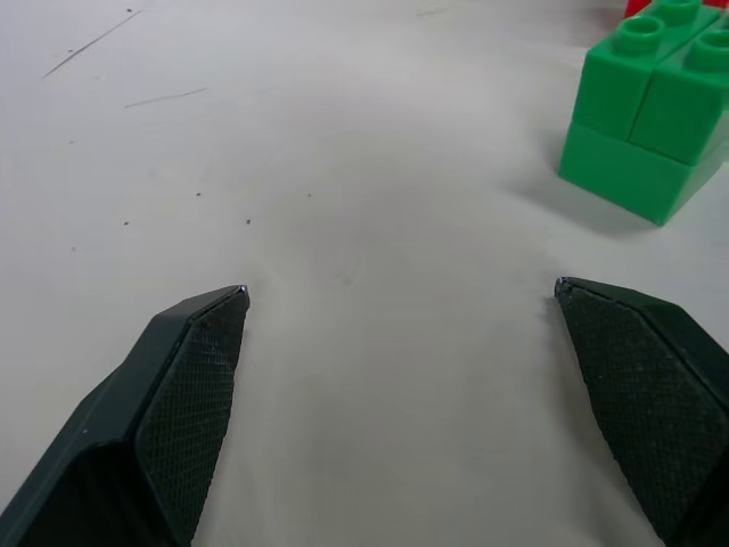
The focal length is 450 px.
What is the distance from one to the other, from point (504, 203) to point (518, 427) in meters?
0.063

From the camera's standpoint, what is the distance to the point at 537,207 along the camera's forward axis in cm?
12.2

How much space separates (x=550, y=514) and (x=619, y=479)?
0.014 m

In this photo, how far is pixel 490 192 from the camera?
0.419 feet

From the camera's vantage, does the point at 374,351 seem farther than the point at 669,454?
Yes

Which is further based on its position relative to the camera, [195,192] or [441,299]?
[195,192]

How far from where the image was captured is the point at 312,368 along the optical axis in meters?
0.100

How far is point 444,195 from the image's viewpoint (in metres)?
0.129

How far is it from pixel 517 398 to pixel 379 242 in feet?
0.173

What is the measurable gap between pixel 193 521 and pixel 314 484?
23 mm

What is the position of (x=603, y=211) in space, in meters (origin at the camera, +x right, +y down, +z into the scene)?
(0.063, -0.017, 0.118)

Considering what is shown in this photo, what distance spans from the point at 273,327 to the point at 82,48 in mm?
225

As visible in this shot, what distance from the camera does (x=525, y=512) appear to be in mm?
78

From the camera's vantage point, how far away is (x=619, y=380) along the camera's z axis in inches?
3.02

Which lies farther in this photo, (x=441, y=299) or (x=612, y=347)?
(x=441, y=299)

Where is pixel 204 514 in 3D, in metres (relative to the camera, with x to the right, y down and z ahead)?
(-0.030, 0.045, 0.084)

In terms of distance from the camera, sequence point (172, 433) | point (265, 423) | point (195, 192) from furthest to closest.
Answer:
1. point (195, 192)
2. point (265, 423)
3. point (172, 433)

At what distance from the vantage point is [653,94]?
9.5 cm

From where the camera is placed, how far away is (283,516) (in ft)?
0.270

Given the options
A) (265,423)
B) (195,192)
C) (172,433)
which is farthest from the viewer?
(195,192)

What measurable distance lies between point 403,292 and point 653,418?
0.057m

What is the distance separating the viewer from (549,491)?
79 millimetres

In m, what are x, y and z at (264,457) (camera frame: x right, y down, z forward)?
(-0.020, 0.036, 0.089)
